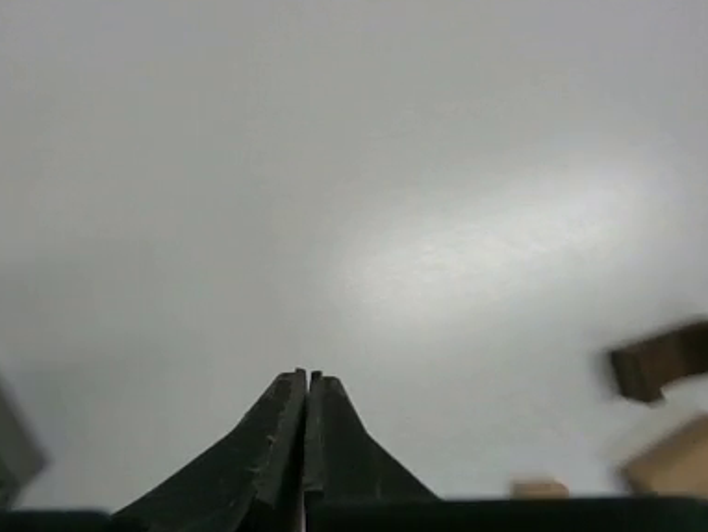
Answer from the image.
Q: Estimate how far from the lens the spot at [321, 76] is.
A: 37.5 cm.
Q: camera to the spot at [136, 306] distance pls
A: 36.1 cm.
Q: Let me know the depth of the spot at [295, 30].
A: 37.4 cm.
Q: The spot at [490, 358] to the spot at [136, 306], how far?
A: 18.5 cm.
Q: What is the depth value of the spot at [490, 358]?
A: 38.4 cm.
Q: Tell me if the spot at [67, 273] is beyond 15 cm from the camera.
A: Yes.
